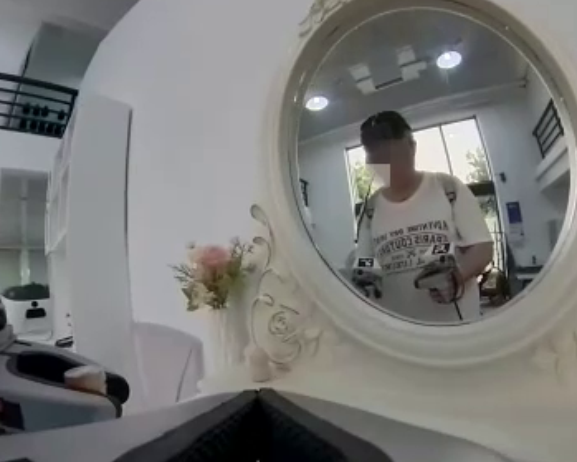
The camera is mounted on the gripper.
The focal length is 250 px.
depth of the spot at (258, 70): 53.8 cm
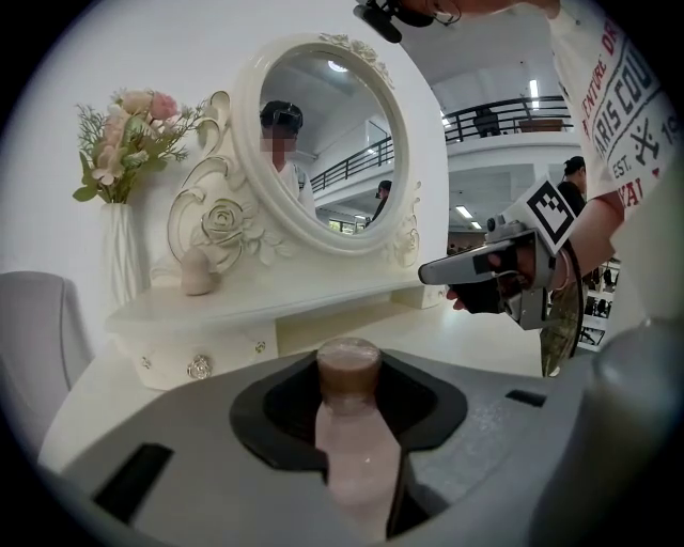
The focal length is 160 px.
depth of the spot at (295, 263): 29.8 cm
